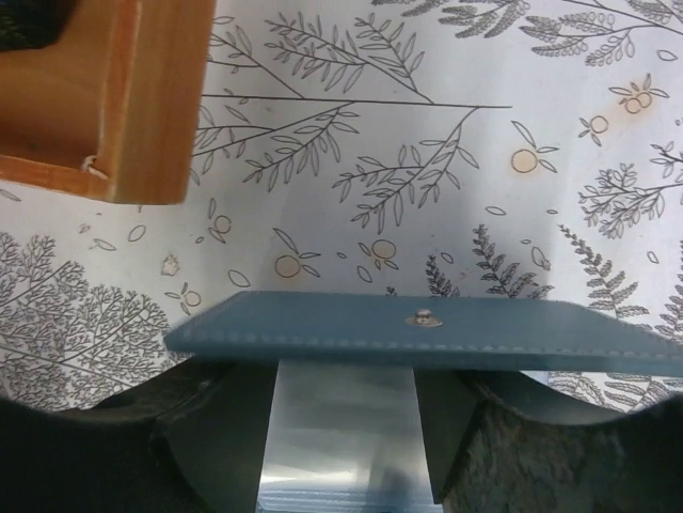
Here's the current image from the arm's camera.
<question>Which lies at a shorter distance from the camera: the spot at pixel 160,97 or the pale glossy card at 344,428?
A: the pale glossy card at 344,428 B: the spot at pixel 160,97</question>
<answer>B</answer>
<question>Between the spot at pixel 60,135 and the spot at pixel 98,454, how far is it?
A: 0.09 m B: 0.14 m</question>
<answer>B</answer>
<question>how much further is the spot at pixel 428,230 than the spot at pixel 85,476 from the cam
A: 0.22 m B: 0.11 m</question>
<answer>B</answer>
